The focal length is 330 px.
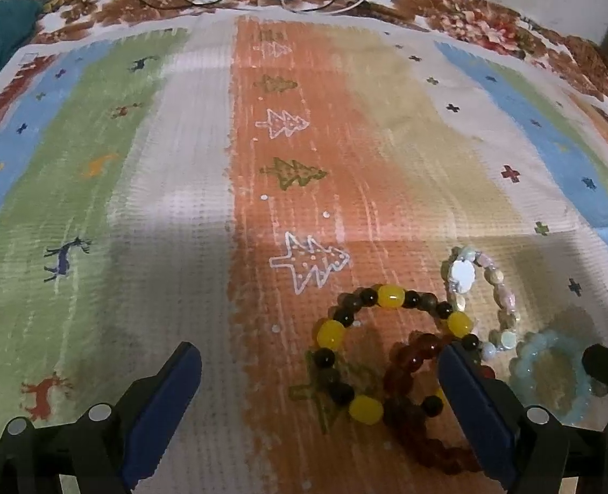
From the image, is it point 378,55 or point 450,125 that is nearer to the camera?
point 450,125

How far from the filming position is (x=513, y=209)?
8.81 inches

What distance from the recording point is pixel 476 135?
0.283 m

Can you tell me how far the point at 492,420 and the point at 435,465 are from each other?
72 mm

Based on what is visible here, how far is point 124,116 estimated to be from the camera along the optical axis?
9.42 inches

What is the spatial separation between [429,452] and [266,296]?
0.107 metres

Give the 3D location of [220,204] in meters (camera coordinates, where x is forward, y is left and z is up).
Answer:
(0.190, 0.049, 0.025)

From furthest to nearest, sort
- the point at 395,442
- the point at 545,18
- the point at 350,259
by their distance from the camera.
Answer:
1. the point at 545,18
2. the point at 350,259
3. the point at 395,442

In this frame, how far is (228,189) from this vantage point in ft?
0.647

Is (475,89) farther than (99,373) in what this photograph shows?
Yes

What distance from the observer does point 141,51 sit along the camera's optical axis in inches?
12.68

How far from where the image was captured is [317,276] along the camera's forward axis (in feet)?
0.557

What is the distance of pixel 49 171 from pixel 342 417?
0.260 m

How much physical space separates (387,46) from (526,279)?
371 millimetres

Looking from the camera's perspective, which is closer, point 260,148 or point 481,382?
point 481,382

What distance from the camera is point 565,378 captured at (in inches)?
5.67

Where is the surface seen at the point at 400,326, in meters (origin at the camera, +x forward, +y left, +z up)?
(0.158, -0.048, -0.040)

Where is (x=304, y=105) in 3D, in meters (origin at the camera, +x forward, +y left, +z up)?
(0.269, 0.001, 0.122)

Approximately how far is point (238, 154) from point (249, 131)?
3.0 cm

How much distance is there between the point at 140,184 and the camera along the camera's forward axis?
0.635 ft

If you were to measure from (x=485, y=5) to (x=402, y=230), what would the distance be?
2.867ft

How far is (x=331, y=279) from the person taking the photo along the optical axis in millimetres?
170

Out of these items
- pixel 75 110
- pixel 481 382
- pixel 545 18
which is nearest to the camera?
pixel 481 382
